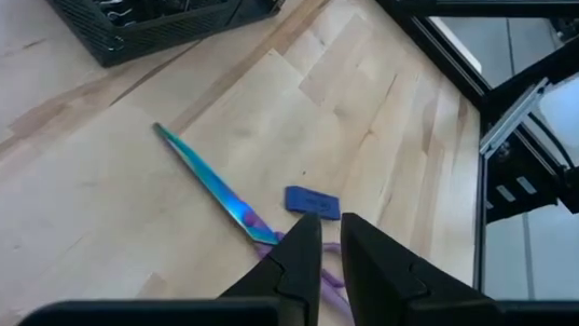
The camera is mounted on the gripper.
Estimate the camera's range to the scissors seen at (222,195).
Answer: 24.1 cm
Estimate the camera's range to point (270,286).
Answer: 6.1 cm
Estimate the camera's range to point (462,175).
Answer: 45.6 cm
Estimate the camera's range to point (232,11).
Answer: 30.7 cm
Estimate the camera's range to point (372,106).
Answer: 40.5 cm
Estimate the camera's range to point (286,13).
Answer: 38.9 cm
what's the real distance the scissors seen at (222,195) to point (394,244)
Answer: 17.4 cm
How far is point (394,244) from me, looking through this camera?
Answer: 8.1 cm
